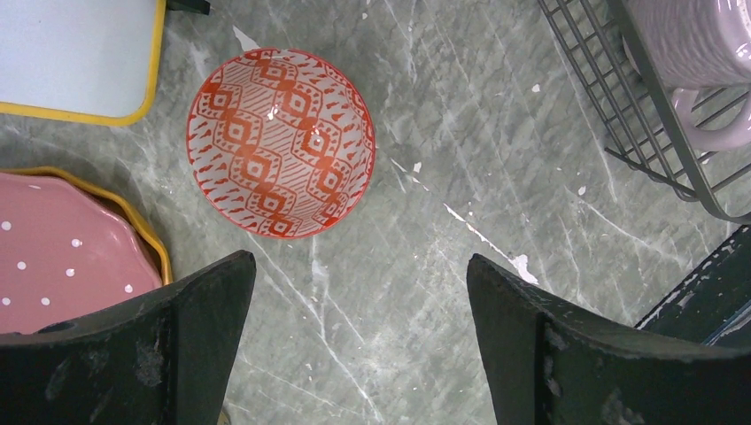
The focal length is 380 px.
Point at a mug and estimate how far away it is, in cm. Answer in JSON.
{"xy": [700, 53], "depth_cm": 21.2}
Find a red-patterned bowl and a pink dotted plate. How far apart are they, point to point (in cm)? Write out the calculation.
Red-patterned bowl: at (280, 142), depth ≈ 28.2 cm
Pink dotted plate: at (62, 257), depth ≈ 29.2 cm
Offset in the image plane ≈ 19.2 cm
Depth offset = 29.2 - 28.2 = 1.0 cm
Total distance = √(offset in the image plane² + depth offset²) = √(19.2² + 1.0²) = 19.2 cm
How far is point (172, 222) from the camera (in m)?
0.317
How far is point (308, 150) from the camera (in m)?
0.283
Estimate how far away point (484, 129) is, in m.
0.309
